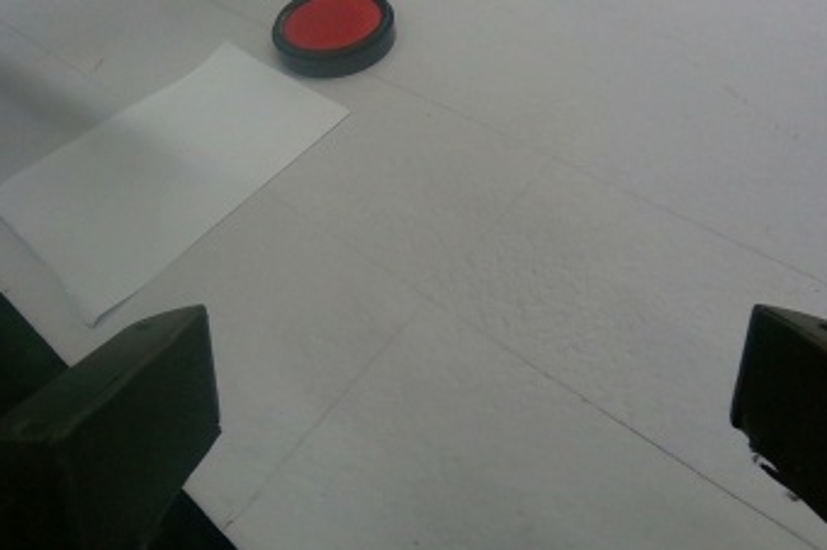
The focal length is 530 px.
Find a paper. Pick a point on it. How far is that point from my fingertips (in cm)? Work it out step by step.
Where the fingertips would meet: pixel (466, 322), depth ~ 11.2 cm
Paper: pixel (122, 198), depth ~ 25.2 cm
Forward = object depth - fingertip depth = 25.2 - 11.2 = 14.0 cm
Right of the fingertips ~ -15.4 cm
Down from the fingertips ~ -5.1 cm
Straight-line distance = sqrt(forward**2 + right**2 + down**2) = sqrt(14.0**2 + (-15.4)**2 + (-5.1)**2) = 21.4 cm
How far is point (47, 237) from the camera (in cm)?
24.3
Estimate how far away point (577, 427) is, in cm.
17.7
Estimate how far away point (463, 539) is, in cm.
16.3
